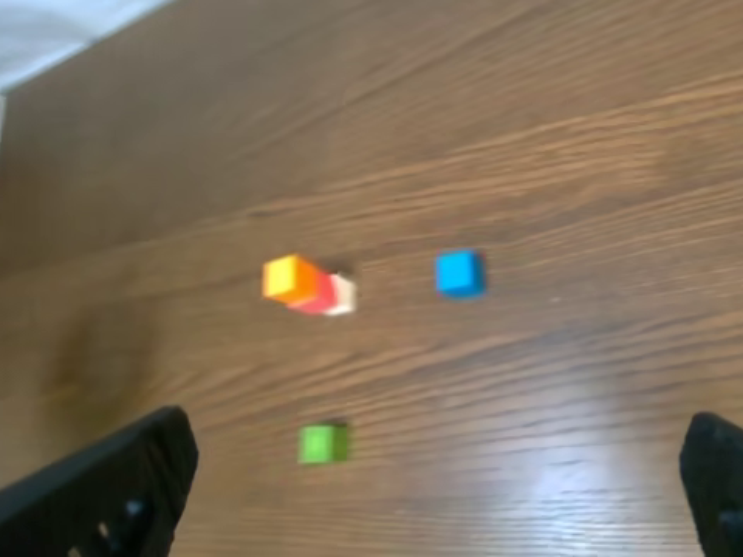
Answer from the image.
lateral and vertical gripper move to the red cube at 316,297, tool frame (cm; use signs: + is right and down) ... [-9.6, 12.1]
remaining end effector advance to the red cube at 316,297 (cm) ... 26.4
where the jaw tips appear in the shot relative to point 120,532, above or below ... above
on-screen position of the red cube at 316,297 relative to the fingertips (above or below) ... above
